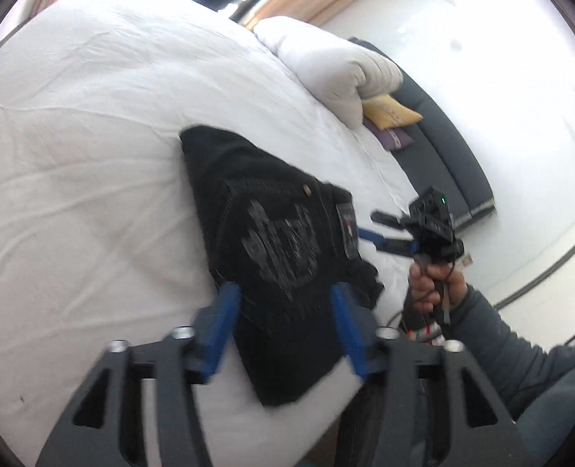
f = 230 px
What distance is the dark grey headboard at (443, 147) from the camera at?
1685 mm
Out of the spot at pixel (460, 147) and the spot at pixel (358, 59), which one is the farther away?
the spot at pixel (460, 147)
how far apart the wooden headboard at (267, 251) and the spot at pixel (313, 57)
no wooden headboard visible
